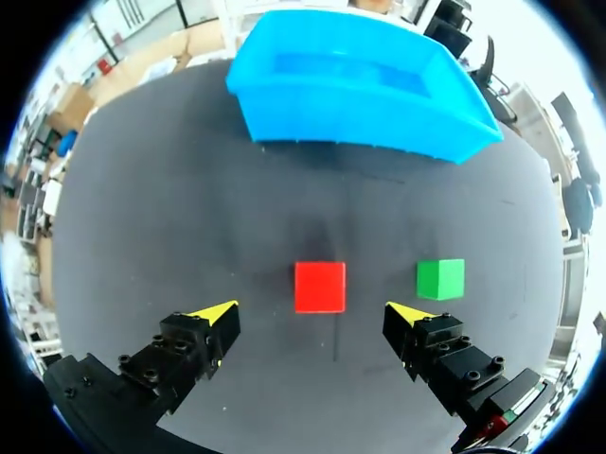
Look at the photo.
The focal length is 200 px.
For this image, determine the depth of the green cube at <442, 279>. Measure in millimetres.
=> Its depth is about 119 millimetres.
How far away does pixel <363, 281> sit from the point where this was shot in millimetres?
=> Close to 143 millimetres.
How far away does the red cube at <321, 287> sit from the point where this was shot in millimetres?
=> That's 112 millimetres.
Checking: how far is pixel <207, 236> from my camera right now in millimetres?
=> About 138 millimetres from the camera.
